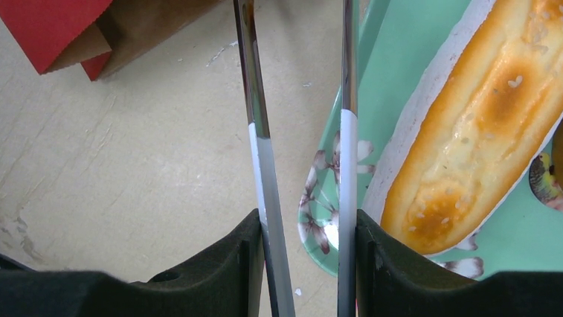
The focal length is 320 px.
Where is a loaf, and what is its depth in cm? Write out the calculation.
Pixel: (513, 65)
Opposite edges: (427, 68), (546, 142)
Apparent size = sqrt((546 - 427)**2 + (142 - 68)**2) = 140 px
Physical size ~ 7.1 cm
Depth = focal length * physical size / apparent size = 320 * 7.1 / 140 = 16.2 cm
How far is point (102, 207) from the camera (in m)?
0.251
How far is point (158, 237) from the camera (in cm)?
25.0
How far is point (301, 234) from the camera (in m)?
0.216
